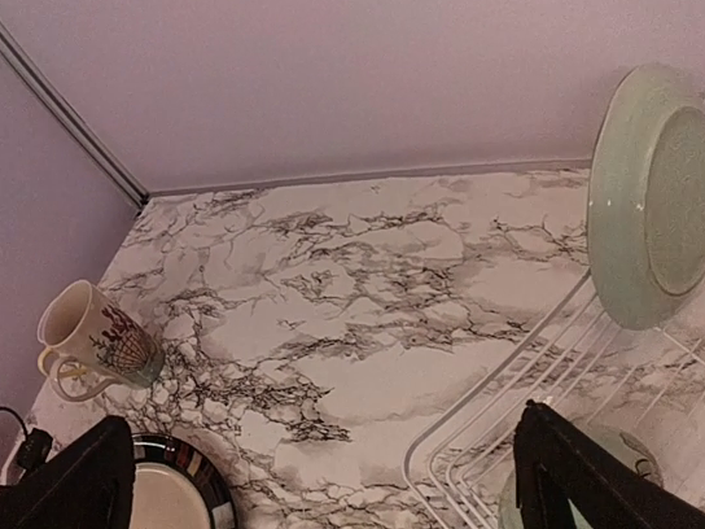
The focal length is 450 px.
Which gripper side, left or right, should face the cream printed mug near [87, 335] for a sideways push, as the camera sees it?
left
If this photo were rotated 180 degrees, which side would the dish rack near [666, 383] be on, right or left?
left
